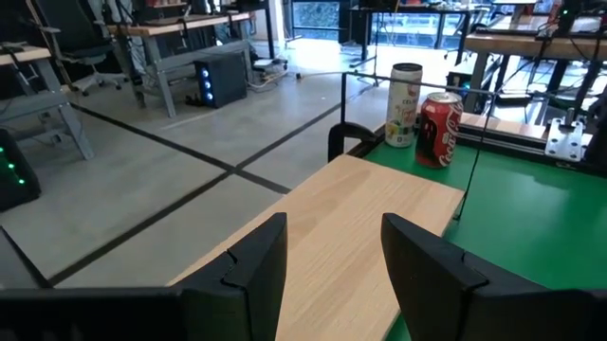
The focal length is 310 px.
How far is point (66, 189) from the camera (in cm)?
203.5
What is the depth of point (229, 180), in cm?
200.5
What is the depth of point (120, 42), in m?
3.061
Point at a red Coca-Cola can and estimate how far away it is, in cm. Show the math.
Pixel: (441, 107)
Opposite edges: (419, 127), (457, 132)
Apparent size = √((457 − 419)² + (132 − 127)²) = 38 px
Physical size ≈ 6.3 cm
Distance from the camera = focal length × physical size / apparent size = 310 × 6.3 / 38 = 51.4 cm
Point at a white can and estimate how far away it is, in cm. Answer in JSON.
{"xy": [403, 95], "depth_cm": 58.7}
